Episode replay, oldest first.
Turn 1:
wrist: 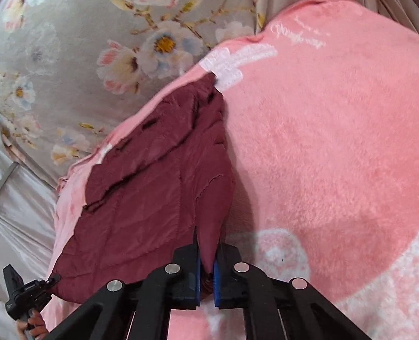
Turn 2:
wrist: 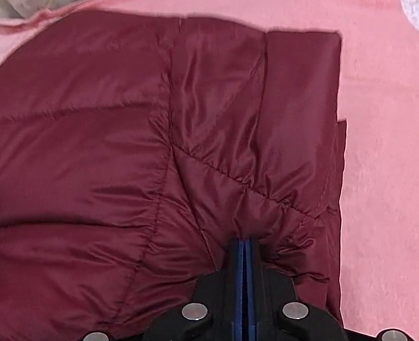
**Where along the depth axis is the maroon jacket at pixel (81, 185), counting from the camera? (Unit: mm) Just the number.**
120

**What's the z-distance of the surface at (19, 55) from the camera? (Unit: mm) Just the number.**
185

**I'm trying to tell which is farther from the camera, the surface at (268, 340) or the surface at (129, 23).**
surface at (129, 23)

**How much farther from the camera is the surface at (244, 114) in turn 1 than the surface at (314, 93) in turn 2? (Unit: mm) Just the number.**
146

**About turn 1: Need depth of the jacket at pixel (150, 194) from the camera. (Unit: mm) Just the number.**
264

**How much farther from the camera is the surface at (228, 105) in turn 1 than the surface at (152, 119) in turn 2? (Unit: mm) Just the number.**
191

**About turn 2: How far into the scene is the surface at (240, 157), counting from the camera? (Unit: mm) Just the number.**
120

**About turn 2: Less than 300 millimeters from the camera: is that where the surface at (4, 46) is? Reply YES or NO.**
NO

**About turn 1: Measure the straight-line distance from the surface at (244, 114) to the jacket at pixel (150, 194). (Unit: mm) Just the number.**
186

